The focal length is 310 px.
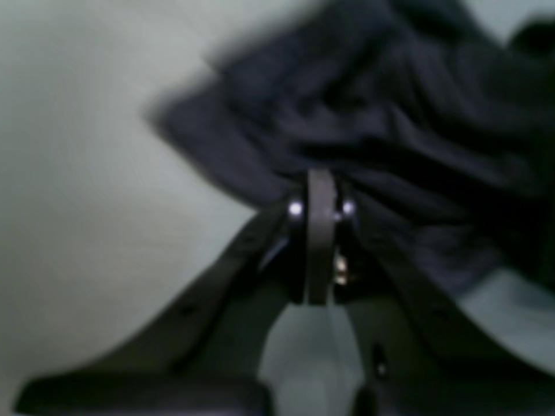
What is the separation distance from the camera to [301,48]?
15.1 cm

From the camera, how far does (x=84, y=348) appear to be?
129mm

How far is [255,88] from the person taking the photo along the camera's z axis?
0.505 feet

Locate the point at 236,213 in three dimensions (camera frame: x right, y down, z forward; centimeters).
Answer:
(-1.8, 0.3, 14.5)

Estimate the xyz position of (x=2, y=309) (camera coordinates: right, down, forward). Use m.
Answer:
(-0.104, 0.039, 0.130)

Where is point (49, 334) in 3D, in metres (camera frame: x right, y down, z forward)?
(-0.086, 0.048, 0.129)

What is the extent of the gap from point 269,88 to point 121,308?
11.5 centimetres

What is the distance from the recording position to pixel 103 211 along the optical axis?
14.1cm

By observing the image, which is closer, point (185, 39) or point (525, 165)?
point (525, 165)

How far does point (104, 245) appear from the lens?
0.138 metres

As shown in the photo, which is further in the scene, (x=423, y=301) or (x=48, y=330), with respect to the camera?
(x=48, y=330)

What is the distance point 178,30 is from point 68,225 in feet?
0.346

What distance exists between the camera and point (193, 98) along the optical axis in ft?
0.510

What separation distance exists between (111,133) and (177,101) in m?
0.032

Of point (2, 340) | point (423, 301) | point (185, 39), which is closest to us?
point (423, 301)

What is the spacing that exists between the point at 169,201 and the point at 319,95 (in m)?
0.085

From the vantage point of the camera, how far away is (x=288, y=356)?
13.5cm

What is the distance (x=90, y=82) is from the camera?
0.153 m

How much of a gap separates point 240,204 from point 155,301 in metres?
0.053

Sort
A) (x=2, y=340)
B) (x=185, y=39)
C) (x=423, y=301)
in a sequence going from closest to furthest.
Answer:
(x=423, y=301) < (x=2, y=340) < (x=185, y=39)

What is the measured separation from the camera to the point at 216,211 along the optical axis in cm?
14.5

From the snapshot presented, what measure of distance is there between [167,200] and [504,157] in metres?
0.152
